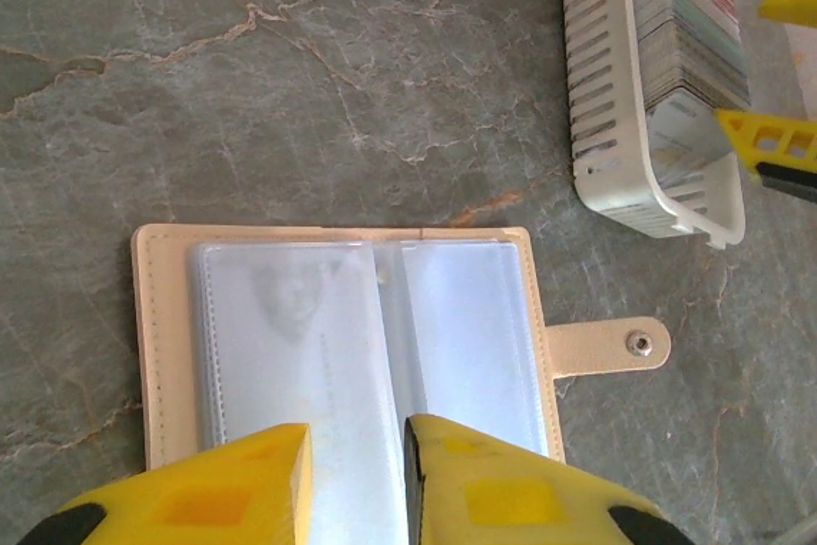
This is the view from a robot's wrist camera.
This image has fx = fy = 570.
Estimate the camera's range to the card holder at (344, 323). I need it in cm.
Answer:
Roughly 16 cm.
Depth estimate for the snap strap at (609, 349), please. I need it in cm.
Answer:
23 cm from the camera.
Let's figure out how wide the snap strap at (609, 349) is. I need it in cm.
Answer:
2 cm wide.
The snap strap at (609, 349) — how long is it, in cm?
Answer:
5 cm, roughly.
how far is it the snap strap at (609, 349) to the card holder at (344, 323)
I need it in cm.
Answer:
It comes to 13 cm.
